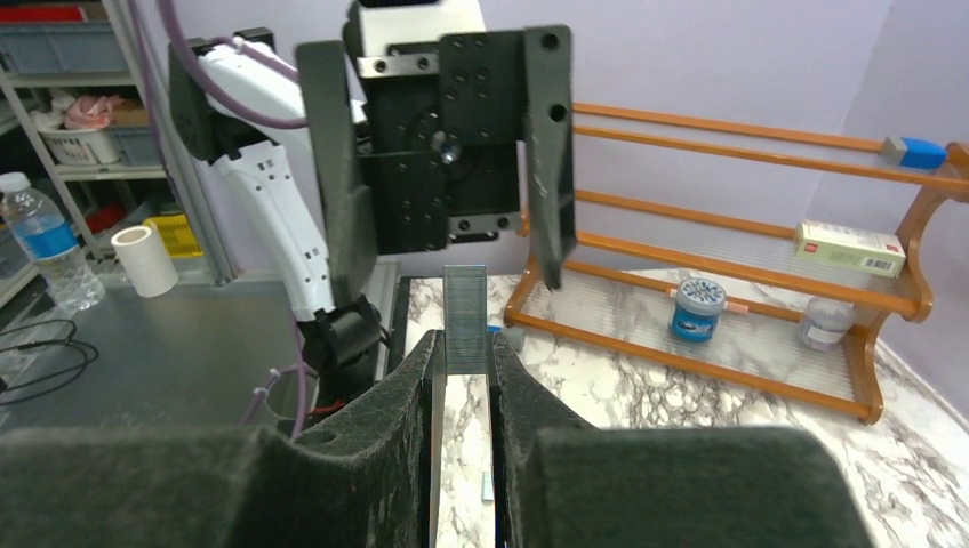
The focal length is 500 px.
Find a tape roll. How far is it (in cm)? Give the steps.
Location: (136, 242)
Endpoints: (130, 228), (161, 294)
Apparent size = sqrt((161 - 130)**2 + (294 - 228)**2) = 73 px
Actual size ~ 11.6 cm
Distance from the camera = focal length * actual size / apparent size = 500 * 11.6 / 73 = 79.5 cm
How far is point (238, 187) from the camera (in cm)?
50.7
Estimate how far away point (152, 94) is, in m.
0.652
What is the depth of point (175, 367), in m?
0.688
